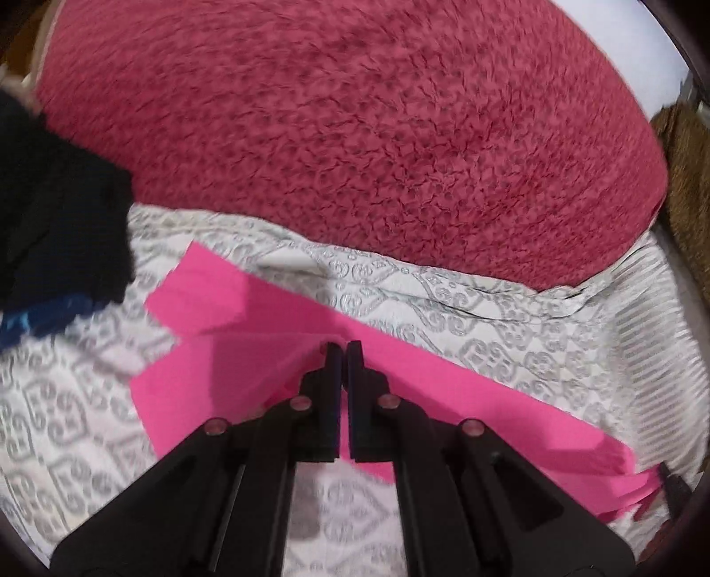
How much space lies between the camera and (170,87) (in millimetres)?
183

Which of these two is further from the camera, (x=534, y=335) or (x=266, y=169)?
(x=534, y=335)

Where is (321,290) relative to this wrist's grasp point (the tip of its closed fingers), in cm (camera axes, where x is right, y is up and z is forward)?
(-2.7, 2.5, 15.6)

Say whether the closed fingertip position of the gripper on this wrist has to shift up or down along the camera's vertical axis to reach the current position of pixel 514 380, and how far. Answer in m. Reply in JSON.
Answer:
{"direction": "down", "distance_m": 0.089}

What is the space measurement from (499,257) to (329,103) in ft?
0.998

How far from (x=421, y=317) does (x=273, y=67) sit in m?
0.309

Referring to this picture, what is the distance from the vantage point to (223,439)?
0.062 m

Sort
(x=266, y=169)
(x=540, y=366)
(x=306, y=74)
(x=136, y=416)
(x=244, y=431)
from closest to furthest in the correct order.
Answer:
(x=244, y=431) → (x=136, y=416) → (x=306, y=74) → (x=266, y=169) → (x=540, y=366)

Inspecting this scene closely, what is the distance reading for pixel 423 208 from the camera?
0.300 metres

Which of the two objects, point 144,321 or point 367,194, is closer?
point 144,321

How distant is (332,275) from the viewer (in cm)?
29.4

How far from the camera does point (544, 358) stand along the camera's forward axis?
32.8 cm

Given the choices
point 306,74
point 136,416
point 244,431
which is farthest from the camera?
point 306,74

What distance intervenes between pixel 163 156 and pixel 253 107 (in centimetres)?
12.2

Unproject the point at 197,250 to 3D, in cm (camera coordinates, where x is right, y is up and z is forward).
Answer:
(-16.6, 3.5, 26.8)

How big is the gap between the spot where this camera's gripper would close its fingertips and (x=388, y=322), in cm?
16.3

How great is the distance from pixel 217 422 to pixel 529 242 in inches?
16.49

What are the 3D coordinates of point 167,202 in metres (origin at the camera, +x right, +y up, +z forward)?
(-0.225, 0.100, 0.276)

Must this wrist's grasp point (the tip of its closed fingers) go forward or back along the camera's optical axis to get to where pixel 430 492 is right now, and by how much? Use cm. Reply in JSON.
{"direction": "back", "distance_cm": 8.5}

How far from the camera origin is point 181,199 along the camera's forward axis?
0.904ft

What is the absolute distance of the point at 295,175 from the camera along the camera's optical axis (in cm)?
27.0

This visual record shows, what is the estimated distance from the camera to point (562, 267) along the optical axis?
1.236ft

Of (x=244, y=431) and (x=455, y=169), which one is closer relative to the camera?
(x=244, y=431)

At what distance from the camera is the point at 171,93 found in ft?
0.619

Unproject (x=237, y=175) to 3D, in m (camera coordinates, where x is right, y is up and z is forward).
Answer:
(-0.119, 0.116, 0.263)

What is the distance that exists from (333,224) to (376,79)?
0.170 m

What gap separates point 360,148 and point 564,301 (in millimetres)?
470
